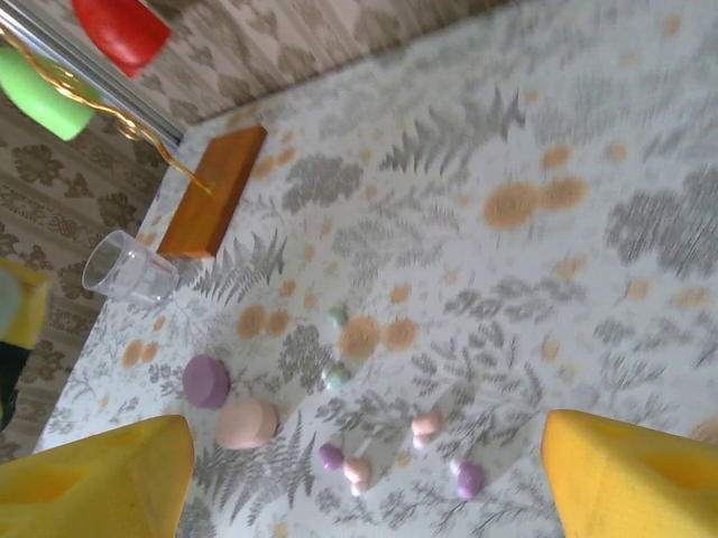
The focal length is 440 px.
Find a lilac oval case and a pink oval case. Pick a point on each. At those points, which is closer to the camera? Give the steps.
Lilac oval case: at (206, 381), depth: about 43.8 cm
Pink oval case: at (247, 424), depth: about 38.3 cm
Comparison: 38.3 < 43.8
Closer: pink oval case
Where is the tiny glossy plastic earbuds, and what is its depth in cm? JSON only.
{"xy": [424, 424], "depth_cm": 31.0}
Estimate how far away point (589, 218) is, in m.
0.328
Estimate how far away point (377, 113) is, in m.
0.528
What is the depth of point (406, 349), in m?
0.362
